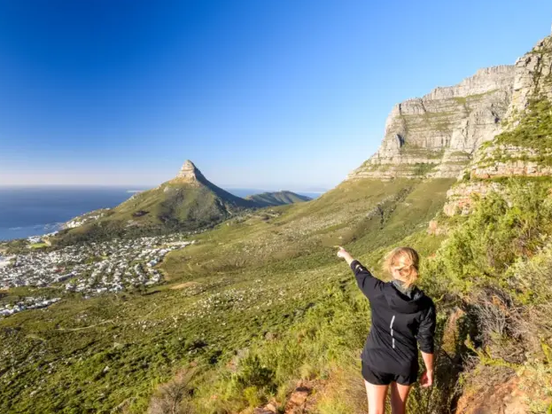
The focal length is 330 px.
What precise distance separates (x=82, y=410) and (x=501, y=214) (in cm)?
2605

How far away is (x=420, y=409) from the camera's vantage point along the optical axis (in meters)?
4.47

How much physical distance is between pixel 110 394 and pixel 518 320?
89.2 ft

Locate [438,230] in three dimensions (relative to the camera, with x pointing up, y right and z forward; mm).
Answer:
(-3393, 19215, 45515)

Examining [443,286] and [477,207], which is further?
[477,207]

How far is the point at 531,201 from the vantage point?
9216mm

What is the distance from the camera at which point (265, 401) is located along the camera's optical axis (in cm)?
870

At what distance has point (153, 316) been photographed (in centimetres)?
5011

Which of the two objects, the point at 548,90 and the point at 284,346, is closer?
the point at 284,346

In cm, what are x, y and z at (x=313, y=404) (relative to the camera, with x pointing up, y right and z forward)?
(-431, 72, 698)

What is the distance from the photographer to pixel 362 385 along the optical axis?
493 centimetres

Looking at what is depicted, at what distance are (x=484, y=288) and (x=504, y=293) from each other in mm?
408

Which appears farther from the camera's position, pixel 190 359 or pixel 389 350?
pixel 190 359

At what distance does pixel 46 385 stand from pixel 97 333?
17742 millimetres

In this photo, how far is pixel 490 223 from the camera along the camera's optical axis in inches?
344

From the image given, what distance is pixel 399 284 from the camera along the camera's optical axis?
371cm

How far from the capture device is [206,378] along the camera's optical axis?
1563 centimetres

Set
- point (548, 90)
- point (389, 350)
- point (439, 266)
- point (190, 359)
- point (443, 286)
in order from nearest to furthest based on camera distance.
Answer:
point (389, 350)
point (443, 286)
point (439, 266)
point (190, 359)
point (548, 90)

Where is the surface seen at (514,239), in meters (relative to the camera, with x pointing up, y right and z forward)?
(-0.76, 4.64, 7.67)

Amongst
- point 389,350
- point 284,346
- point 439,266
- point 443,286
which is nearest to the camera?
point 389,350

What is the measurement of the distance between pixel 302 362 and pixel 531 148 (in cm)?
4265

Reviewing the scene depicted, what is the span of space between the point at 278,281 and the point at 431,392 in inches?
2237

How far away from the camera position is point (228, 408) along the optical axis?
8886mm
